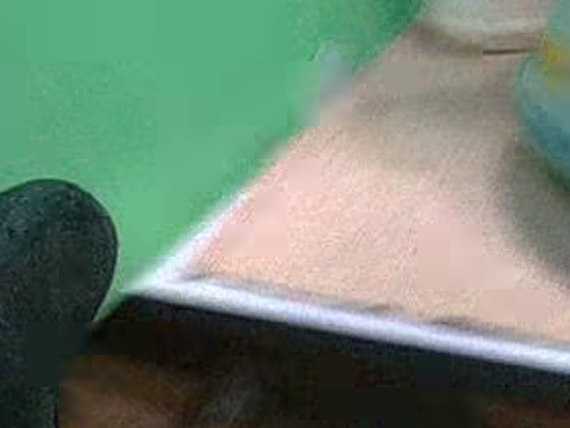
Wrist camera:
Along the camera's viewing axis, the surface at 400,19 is 49.1 centimeters out.
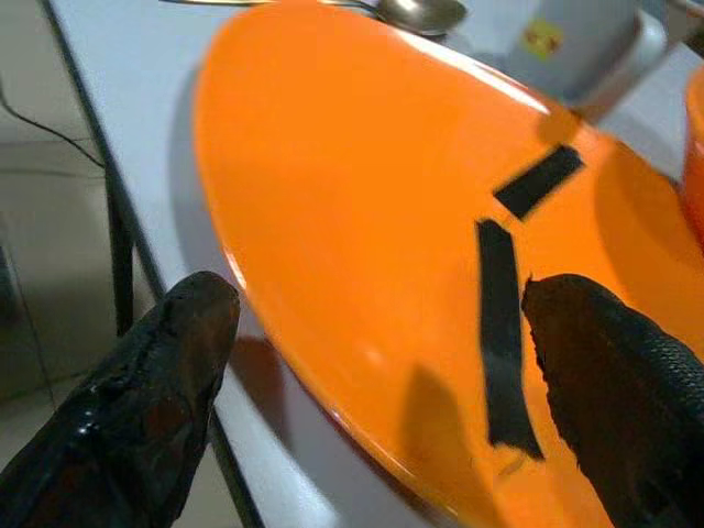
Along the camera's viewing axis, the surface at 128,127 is 16.4 centimeters out.
